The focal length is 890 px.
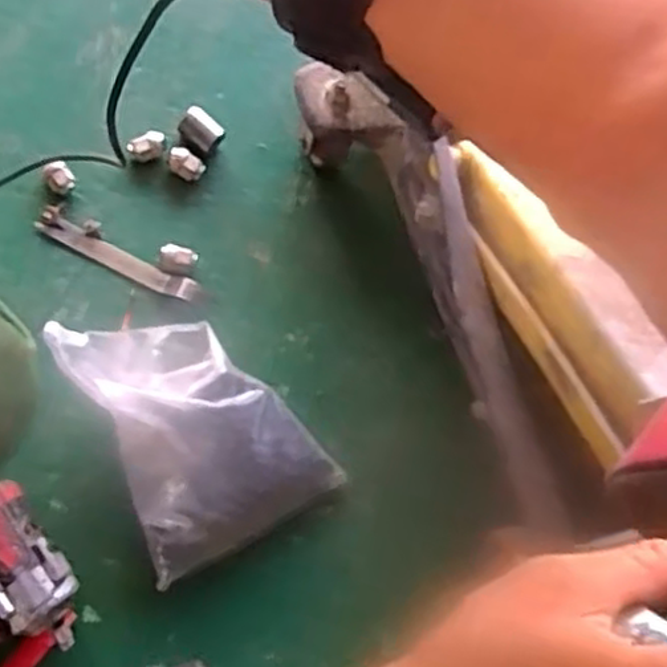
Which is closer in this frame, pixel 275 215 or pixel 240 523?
pixel 240 523

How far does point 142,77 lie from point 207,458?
14.63 inches

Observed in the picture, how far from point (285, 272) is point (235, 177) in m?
0.10

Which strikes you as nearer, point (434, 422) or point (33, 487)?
point (33, 487)

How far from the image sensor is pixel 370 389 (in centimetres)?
81.6

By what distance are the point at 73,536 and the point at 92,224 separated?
276 mm

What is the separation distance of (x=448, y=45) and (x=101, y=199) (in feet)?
2.02

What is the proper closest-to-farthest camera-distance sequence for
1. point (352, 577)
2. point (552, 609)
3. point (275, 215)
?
point (552, 609)
point (352, 577)
point (275, 215)

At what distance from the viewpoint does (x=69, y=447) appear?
73.1 cm

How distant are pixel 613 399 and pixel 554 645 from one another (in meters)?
0.39

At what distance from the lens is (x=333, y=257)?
841 mm

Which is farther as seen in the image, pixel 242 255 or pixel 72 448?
pixel 242 255

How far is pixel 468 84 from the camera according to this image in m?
0.23

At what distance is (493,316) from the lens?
71.9cm

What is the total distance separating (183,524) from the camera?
0.70 meters

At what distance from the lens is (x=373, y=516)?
2.563ft

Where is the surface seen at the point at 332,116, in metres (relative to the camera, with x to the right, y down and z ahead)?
(-0.003, -0.191, 0.778)

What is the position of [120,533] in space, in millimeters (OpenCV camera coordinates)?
(-179, 167, 727)

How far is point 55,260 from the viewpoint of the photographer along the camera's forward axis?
776 millimetres

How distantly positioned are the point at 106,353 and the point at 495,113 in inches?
22.23

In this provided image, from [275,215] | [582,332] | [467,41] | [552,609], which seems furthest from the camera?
[275,215]

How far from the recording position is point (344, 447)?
79.8cm

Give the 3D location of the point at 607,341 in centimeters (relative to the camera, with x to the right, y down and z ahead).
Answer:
(18.5, 0.4, 65.4)
